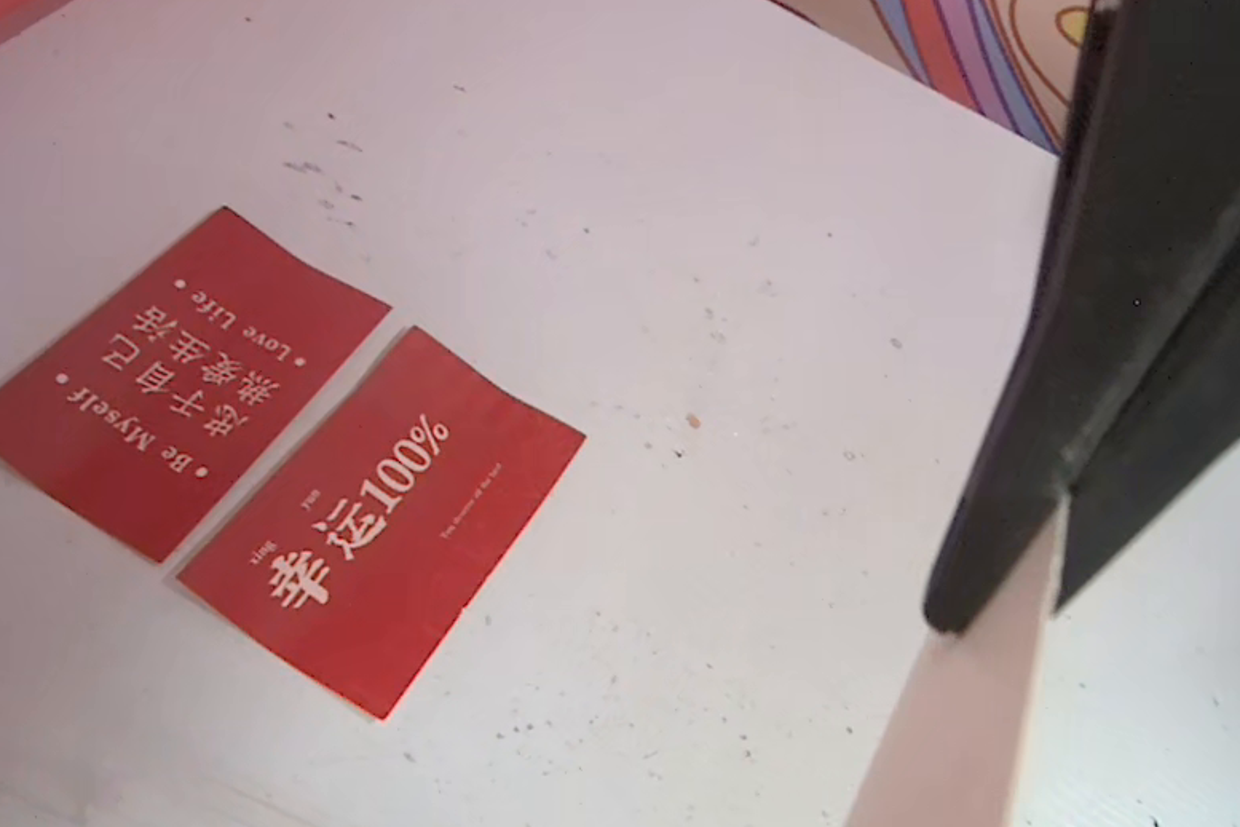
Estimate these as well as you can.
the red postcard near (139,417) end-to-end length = 5.5 inches
